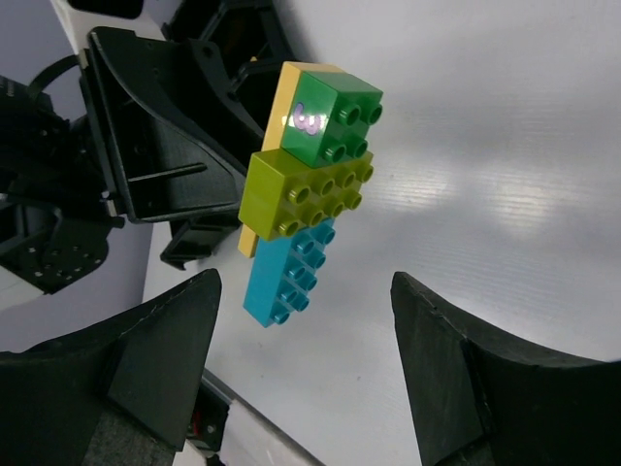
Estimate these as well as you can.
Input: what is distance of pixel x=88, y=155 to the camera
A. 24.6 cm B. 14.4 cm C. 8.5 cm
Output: A.
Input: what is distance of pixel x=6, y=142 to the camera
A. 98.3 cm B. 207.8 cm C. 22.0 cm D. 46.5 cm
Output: C.
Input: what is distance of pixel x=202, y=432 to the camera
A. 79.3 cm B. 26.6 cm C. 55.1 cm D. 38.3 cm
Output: C.
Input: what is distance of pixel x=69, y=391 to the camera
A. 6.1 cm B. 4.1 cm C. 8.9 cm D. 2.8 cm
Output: A.
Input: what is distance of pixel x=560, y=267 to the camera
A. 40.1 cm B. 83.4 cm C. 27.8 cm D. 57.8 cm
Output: C.
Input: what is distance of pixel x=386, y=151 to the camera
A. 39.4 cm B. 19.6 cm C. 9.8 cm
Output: A.
